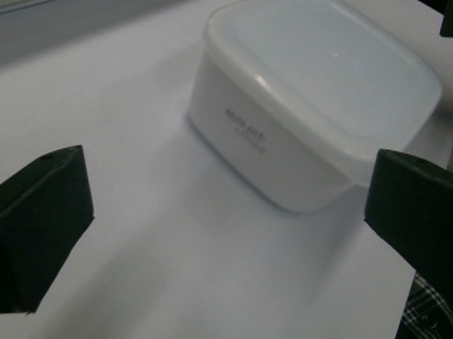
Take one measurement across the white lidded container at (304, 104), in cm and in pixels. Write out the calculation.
Actual span: about 12.6 cm
Edges: (243, 176), (358, 16)
Apparent span = sqrt((358 - 243)^2 + (176 - 16)^2) = 197 px
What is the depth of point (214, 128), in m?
0.180
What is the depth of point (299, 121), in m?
0.131
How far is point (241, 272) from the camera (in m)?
0.153
